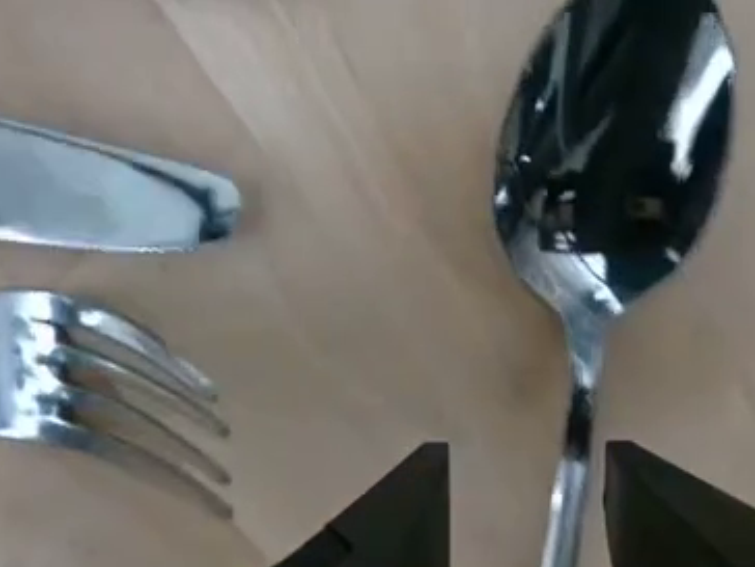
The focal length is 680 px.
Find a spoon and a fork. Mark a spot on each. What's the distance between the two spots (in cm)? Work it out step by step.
Spoon: at (600, 173), depth ≈ 10.1 cm
Fork: at (48, 381), depth ≈ 11.7 cm
Offset across the image ≈ 9.8 cm
Depth offset = 11.7 − 10.1 = 1.6 cm
Distance = √(offset across the image² + depth offset²) = √(9.8² + 1.6²) = 9.9 cm
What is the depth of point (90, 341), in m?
0.117
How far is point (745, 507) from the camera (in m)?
0.080
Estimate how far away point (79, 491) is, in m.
0.126
